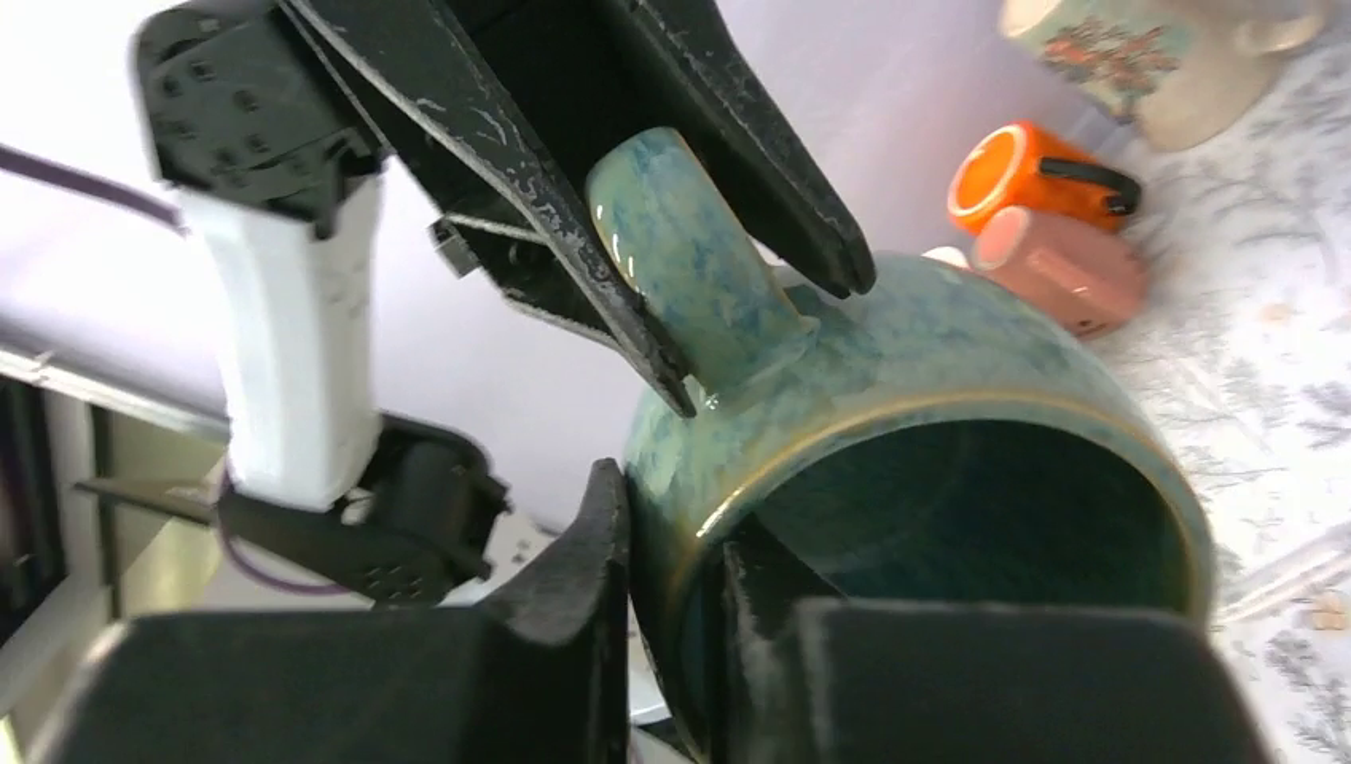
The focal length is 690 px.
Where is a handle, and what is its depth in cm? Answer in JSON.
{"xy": [685, 239], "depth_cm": 9.9}
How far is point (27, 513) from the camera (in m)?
2.531
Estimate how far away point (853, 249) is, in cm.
10.3
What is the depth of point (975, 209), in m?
0.483
